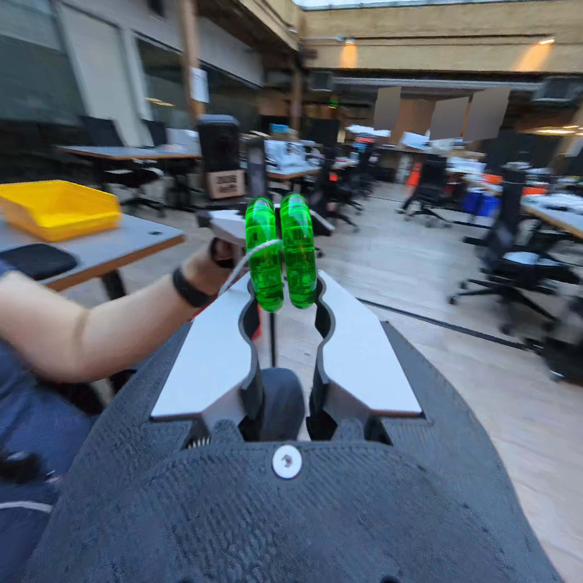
Seen from the camera, the point at (x=150, y=46) lies at a depth of 4.68 m.
Of the point at (x=11, y=148) and the point at (x=424, y=439), the camera is closer to the point at (x=424, y=439).
In terms of distance to the camera, between the point at (x=85, y=89) and the point at (x=180, y=504) the larger belongs to the point at (x=85, y=89).
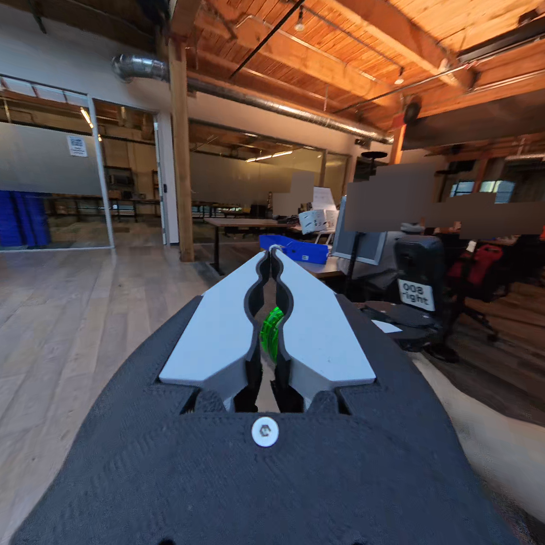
Seen from the camera, the point at (x=102, y=279) lies at a depth of 2.78 m.
Of the point at (x=105, y=54) and the point at (x=168, y=41), the camera is closer to the point at (x=168, y=41).
In terms of distance to the camera, between the point at (x=61, y=98) and the point at (x=233, y=50) the larger belongs to the point at (x=233, y=50).
